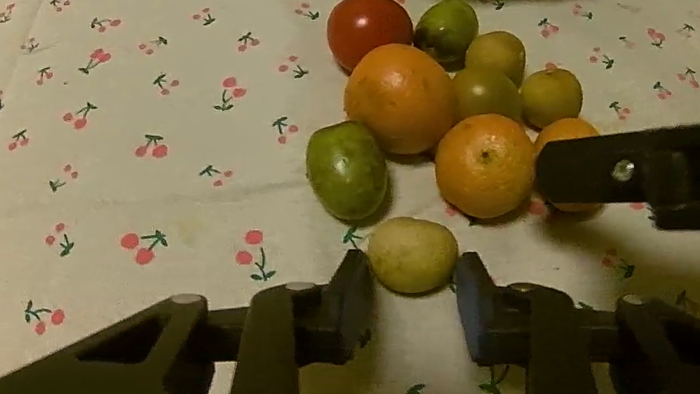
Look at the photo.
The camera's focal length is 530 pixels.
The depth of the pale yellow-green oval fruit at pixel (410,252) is 15.3 centimetres.
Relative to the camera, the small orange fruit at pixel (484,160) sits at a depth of 17.4 centimetres.
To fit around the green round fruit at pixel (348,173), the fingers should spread 2.6 centimetres.
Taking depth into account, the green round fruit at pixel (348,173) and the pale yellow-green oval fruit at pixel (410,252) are 3.5 centimetres apart.
